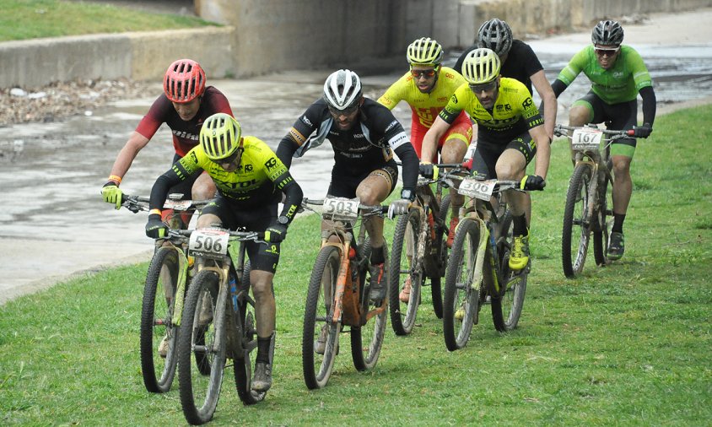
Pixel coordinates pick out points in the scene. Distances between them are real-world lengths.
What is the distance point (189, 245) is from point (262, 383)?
1.18 metres

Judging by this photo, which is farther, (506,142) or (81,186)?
(81,186)

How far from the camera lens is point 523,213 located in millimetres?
18328

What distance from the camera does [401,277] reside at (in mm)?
21797

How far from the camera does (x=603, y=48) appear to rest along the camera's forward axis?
22094 mm

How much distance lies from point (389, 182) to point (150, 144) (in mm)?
21667

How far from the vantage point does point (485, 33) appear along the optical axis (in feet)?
66.6

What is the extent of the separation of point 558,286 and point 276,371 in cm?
542

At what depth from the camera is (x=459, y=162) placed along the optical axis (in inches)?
776

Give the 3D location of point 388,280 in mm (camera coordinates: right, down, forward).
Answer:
(231, 477, 16766)

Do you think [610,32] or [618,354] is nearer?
[618,354]

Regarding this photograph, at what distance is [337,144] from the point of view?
16.4m

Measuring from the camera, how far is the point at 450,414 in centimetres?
1333

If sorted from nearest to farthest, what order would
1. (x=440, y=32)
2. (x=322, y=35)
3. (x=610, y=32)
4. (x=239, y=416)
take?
(x=239, y=416), (x=610, y=32), (x=322, y=35), (x=440, y=32)

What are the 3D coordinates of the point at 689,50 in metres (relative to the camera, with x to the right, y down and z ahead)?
(9.66, -4.73, 68.25)

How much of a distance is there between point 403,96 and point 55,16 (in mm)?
30670

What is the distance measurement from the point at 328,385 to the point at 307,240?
10102 millimetres

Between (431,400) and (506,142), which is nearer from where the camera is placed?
(431,400)

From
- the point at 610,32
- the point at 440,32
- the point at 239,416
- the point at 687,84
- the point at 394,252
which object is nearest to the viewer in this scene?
the point at 239,416

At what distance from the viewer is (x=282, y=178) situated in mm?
14312

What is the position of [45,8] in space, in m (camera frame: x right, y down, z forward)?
(-6.67, -4.39, 50.59)

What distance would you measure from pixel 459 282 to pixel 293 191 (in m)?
2.73

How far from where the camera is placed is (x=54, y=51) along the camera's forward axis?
4556cm
